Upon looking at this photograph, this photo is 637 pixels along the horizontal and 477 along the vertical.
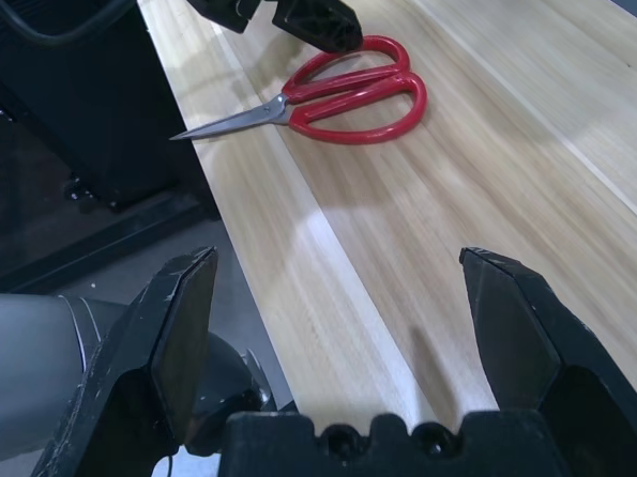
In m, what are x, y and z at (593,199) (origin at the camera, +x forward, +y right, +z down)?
(0.212, 0.137, -0.019)

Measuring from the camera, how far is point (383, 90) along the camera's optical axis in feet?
0.866

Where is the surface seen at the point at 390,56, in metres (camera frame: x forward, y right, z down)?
(0.286, 0.049, -0.123)

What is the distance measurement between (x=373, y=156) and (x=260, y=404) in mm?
328

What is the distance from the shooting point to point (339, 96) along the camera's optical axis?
0.266 metres

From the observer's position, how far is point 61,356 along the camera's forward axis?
0.260 metres

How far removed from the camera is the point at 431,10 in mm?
302

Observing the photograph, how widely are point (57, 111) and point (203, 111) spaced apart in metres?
0.605

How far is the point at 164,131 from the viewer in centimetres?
86.5

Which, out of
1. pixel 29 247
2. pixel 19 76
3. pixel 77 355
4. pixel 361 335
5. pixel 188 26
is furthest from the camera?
pixel 29 247

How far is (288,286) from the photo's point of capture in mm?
213

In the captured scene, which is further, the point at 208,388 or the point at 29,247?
the point at 29,247

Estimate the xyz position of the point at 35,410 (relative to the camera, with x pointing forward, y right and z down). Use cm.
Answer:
(24.4, -16.8, 10.2)

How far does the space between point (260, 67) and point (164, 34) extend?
0.329 feet

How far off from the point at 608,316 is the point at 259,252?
16.4cm

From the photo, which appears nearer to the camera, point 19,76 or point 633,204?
point 633,204

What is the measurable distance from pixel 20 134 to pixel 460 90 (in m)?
1.340

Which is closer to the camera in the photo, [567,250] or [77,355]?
[567,250]

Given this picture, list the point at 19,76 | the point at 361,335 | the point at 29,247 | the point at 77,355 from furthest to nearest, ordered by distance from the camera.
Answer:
the point at 29,247
the point at 19,76
the point at 77,355
the point at 361,335

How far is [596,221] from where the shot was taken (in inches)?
8.09

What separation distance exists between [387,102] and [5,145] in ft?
4.301

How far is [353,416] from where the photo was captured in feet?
0.588

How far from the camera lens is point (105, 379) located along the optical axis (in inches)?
2.94
